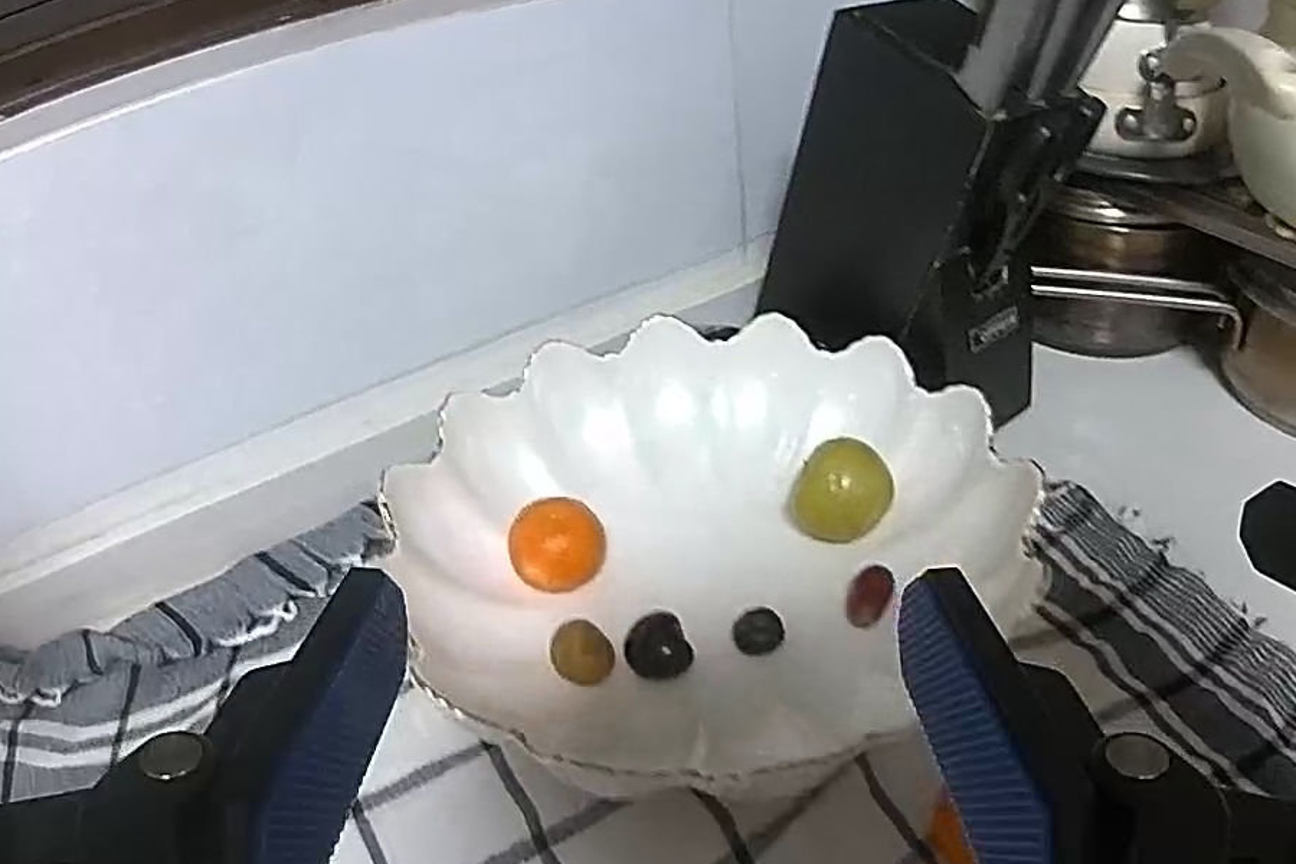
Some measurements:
(1) Suppose a calibration error shifted a marker from the orange fruit near (555,540) to the black knife block near (906,182). In which direction is the shift, right or left?
1: left
2: right
Solution: 2
(2) After mirroring the image left-to-right, would the orange fruit near (555,540) sit to the left or right of the black knife block near (906,182)?
1: right
2: left
Solution: 1
(3) Suppose the wrist-camera picture is spun 180 degrees. Of the orange fruit near (555,540) or the black knife block near (906,182), which ends up closer to the image's bottom?
1: the orange fruit
2: the black knife block
Solution: 2
